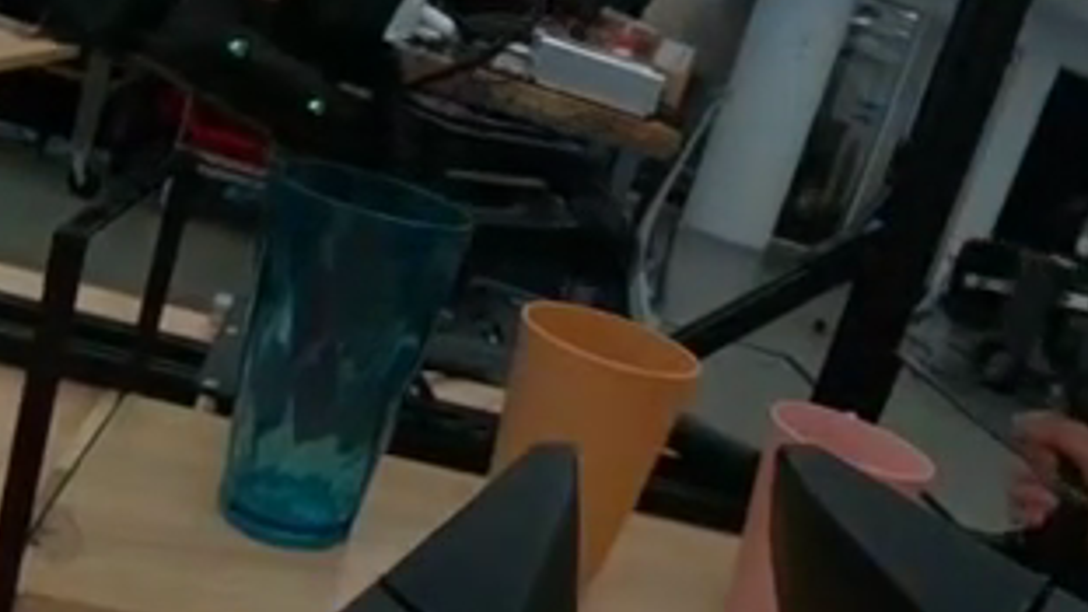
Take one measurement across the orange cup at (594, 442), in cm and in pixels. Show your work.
Physical span ≈ 7.2 cm
Edges: (506, 396), (648, 471)
Span in pixels = sqrt((648 - 506)^2 + (471 - 396)^2) = 161 px
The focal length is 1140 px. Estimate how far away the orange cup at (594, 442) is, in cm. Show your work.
Distance = focal length * physical span / span in pixels = 1140 * 7.2 / 161 = 51.0 cm
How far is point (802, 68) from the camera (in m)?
5.158
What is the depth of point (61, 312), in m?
0.389
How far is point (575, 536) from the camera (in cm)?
9.1
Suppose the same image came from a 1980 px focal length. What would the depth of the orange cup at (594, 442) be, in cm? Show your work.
Distance = focal length * physical span / span in pixels = 1980 * 7.2 / 161 = 88.5 cm
